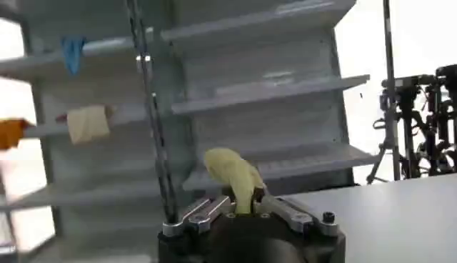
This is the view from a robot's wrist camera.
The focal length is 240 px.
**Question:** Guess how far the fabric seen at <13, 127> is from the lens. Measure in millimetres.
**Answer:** 1106 millimetres

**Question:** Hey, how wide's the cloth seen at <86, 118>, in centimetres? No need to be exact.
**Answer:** 18 centimetres

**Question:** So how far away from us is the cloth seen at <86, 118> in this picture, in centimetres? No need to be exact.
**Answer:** 108 centimetres

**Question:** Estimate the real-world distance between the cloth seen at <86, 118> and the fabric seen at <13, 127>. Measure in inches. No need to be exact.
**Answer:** 14 inches

